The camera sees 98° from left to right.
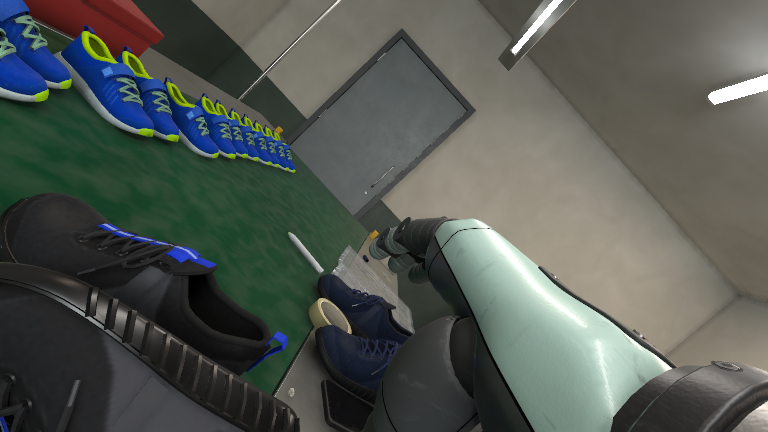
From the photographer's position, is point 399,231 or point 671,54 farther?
point 671,54

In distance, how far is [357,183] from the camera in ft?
10.581

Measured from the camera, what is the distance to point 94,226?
0.309 m

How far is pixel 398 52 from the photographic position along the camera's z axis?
3.132m

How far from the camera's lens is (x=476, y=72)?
124.39 inches

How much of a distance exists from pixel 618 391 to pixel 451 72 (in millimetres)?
3444

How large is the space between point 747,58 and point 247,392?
2.592 m

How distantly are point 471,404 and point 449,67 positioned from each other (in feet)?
11.298

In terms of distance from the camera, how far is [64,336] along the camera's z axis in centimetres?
19.5

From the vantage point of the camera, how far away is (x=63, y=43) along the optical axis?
2.152 ft

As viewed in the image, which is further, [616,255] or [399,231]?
[616,255]

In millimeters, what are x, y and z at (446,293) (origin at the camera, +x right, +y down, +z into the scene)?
(21, 26, 115)

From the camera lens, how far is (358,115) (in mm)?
3181

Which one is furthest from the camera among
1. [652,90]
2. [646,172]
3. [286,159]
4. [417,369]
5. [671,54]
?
[646,172]

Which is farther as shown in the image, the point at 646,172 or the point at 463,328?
the point at 646,172

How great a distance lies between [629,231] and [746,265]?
0.849m

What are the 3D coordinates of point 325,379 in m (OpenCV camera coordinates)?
(-0.087, 0.244, 0.505)

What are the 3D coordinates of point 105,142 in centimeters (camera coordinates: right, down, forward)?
(-43.0, -11.3, 52.3)

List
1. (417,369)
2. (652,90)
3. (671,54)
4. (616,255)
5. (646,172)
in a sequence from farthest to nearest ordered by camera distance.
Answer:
(616,255) → (646,172) → (652,90) → (671,54) → (417,369)

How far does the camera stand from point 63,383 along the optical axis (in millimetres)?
188

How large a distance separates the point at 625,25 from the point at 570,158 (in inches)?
50.42

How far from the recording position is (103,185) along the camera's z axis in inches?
17.56

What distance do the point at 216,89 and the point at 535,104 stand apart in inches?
108.65
